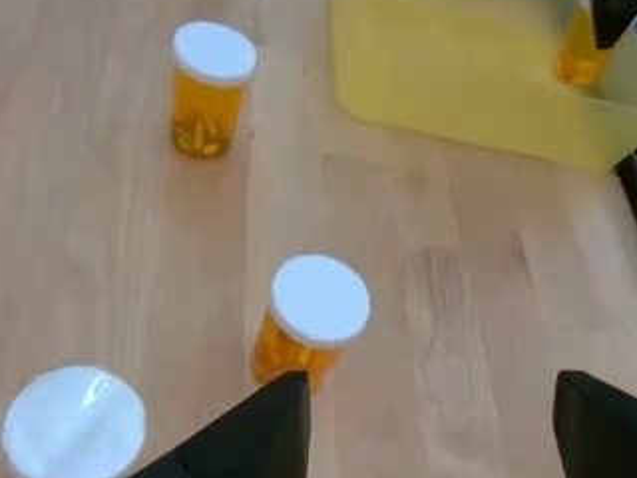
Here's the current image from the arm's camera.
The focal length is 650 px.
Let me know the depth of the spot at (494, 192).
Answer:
457 mm
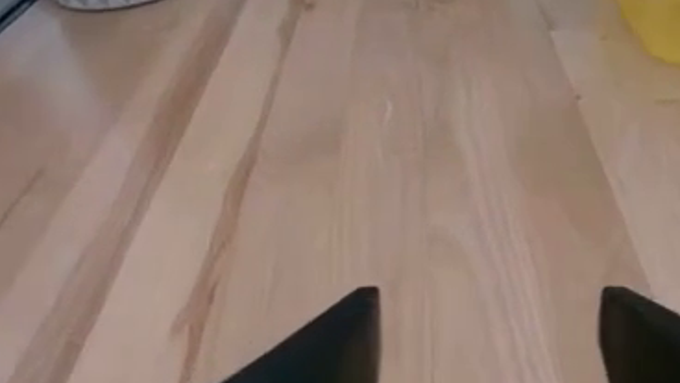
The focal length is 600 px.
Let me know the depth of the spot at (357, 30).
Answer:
450 mm
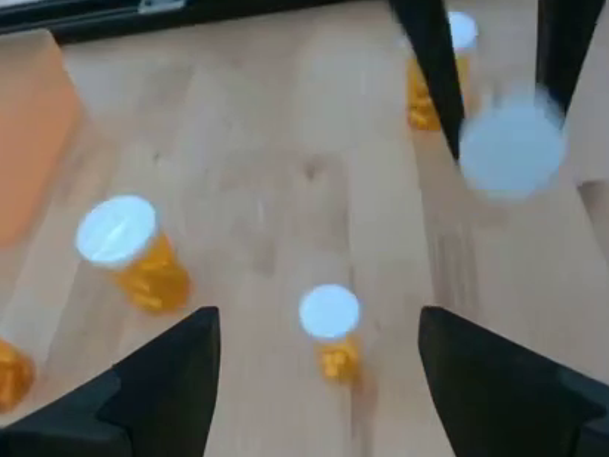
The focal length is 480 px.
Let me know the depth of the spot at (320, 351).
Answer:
261 mm
